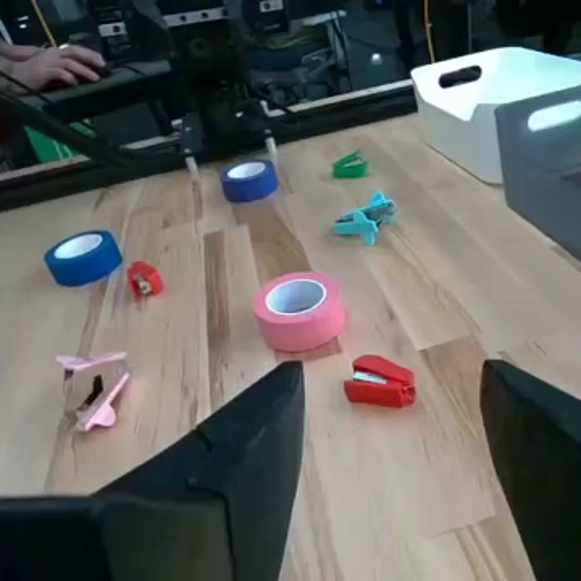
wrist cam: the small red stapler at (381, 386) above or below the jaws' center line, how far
96 mm down
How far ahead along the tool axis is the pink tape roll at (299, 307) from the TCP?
~244 mm
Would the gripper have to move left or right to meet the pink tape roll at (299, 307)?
left
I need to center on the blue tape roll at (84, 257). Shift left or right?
left
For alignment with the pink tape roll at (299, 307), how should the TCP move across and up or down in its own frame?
46 mm left, 84 mm down
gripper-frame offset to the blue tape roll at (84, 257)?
250 mm left, 79 mm down, 351 mm forward
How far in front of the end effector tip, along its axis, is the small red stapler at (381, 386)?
~157 mm
